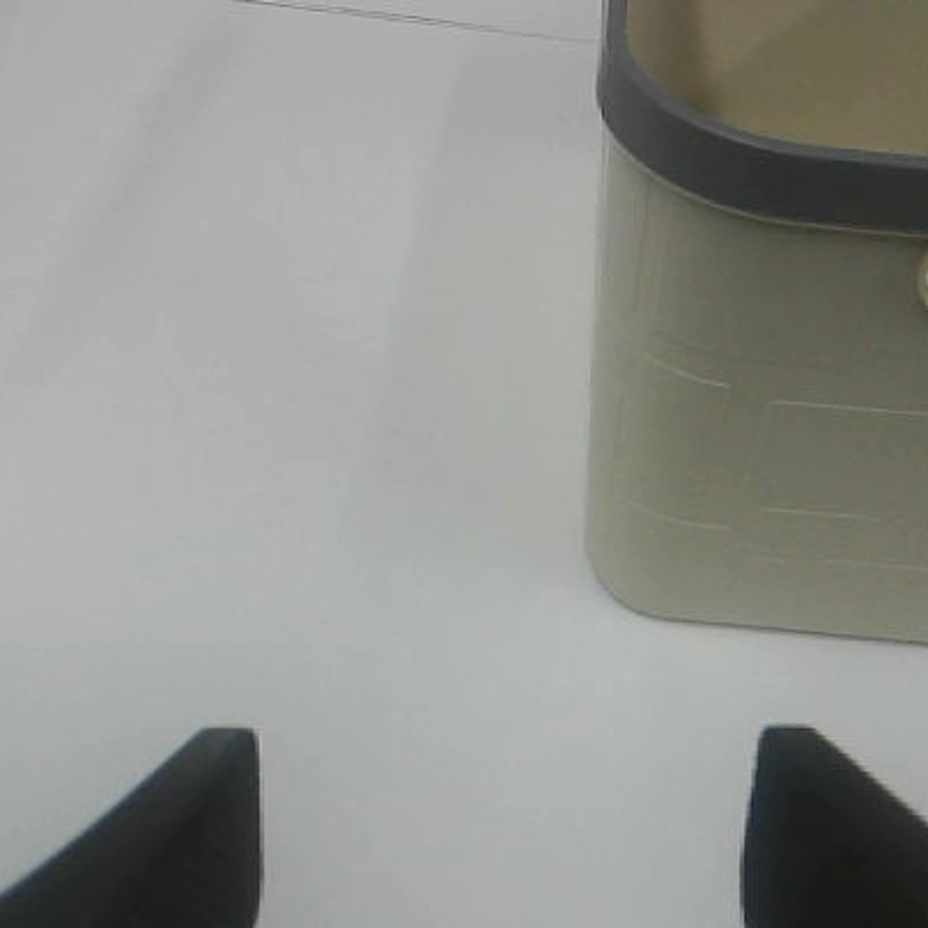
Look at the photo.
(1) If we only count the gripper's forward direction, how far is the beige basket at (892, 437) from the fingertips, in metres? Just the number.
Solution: 0.201
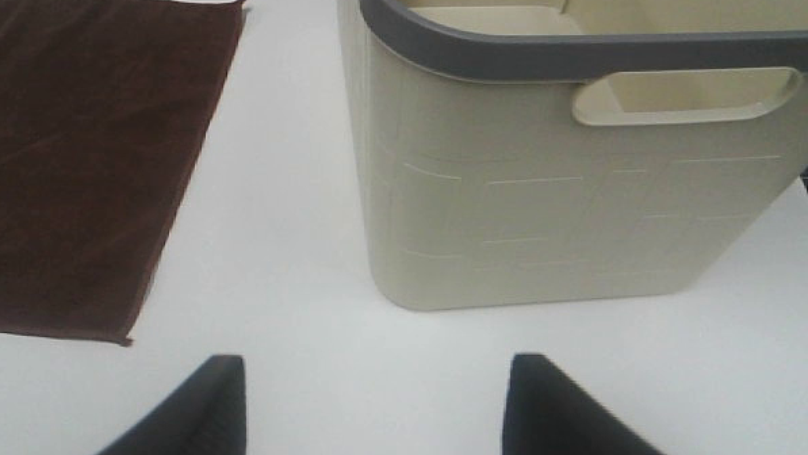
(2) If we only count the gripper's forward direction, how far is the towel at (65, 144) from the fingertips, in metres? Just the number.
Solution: 0.371
